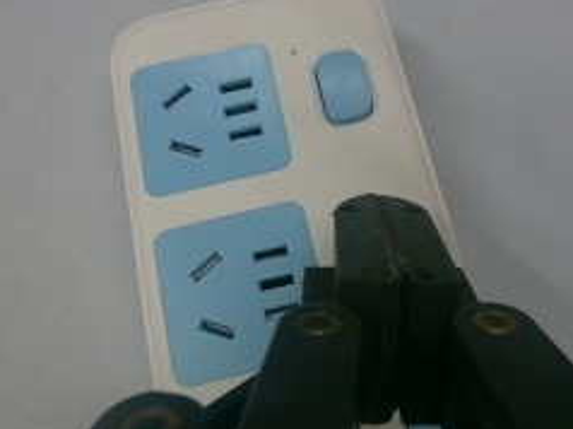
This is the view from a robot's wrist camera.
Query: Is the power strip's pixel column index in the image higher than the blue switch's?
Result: no
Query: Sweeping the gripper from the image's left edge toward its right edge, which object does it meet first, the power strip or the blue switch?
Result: the power strip
